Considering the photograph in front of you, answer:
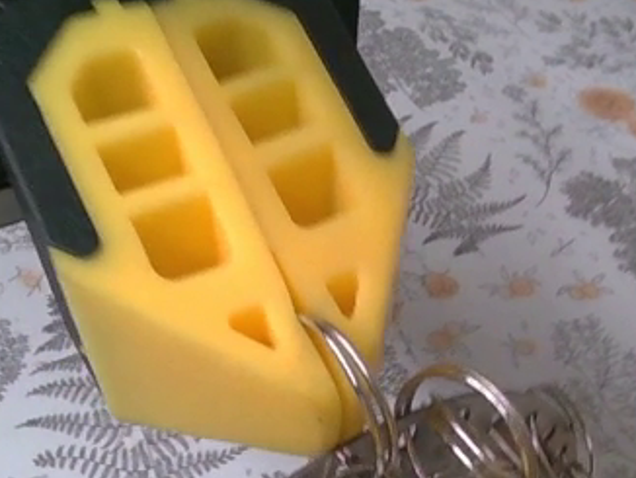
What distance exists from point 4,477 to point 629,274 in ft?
1.105

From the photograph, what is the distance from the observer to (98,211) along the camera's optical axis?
95 mm

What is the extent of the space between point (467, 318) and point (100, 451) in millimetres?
194

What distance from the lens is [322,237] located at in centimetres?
10.0

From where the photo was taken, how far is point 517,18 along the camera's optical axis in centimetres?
63.3

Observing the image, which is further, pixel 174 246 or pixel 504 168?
pixel 504 168

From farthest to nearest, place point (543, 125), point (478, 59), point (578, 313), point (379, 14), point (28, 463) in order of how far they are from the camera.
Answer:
1. point (379, 14)
2. point (478, 59)
3. point (543, 125)
4. point (578, 313)
5. point (28, 463)

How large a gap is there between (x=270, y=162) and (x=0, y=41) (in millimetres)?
39

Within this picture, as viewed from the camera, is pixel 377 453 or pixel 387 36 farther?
pixel 387 36

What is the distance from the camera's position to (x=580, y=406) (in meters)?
0.355

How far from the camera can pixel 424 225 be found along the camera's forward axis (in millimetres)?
450

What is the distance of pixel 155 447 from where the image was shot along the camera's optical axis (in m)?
0.339

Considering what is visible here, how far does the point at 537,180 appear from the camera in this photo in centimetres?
48.1

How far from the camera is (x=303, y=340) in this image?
93mm

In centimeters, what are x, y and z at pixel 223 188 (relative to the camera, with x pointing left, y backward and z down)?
(1.2, -10.0, -0.6)

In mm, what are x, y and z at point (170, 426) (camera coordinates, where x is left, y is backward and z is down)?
(21, -107, 27)

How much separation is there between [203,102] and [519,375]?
300 mm

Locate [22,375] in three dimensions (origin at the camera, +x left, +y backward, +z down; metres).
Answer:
(0.145, -0.369, 0.067)

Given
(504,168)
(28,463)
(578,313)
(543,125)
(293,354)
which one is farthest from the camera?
(543,125)

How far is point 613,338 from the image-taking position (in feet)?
1.269

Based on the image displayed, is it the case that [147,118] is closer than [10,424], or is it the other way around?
[147,118]

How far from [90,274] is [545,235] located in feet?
1.271
